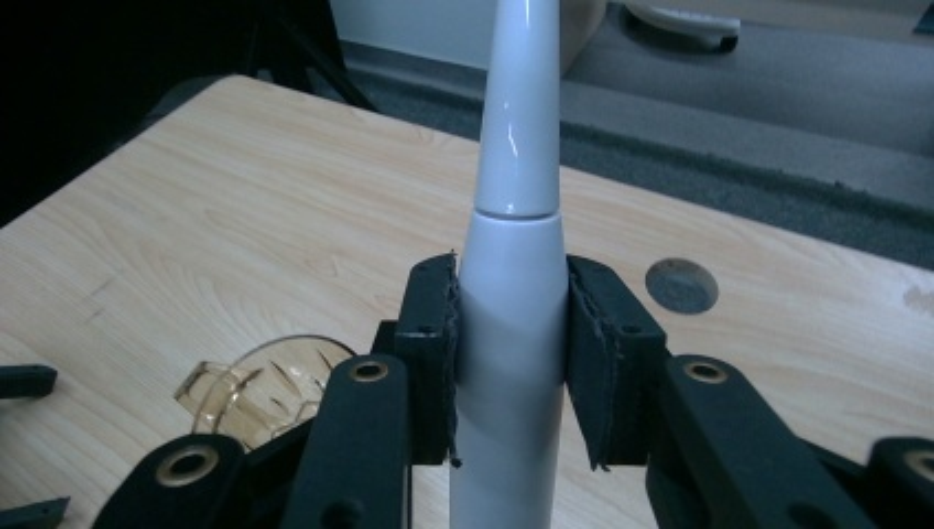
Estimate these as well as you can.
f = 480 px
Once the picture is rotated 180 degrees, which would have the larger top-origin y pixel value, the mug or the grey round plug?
The grey round plug.

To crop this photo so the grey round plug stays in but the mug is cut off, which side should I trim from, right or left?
Left.

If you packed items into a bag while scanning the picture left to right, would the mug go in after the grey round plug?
No.

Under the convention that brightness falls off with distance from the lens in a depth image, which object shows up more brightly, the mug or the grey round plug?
The mug.

